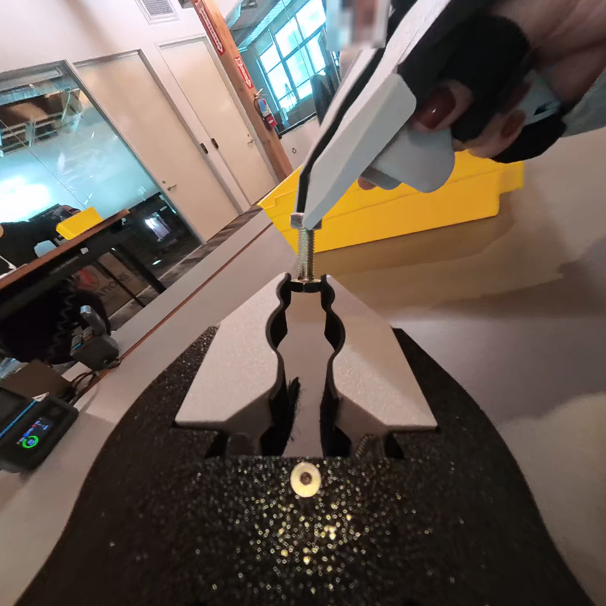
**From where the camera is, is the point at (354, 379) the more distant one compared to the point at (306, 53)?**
No

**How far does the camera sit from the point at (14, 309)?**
118.6 centimeters

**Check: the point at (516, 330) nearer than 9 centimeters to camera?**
No

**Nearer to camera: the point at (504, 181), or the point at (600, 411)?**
The point at (600, 411)

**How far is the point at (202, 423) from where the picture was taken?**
6.3 centimeters

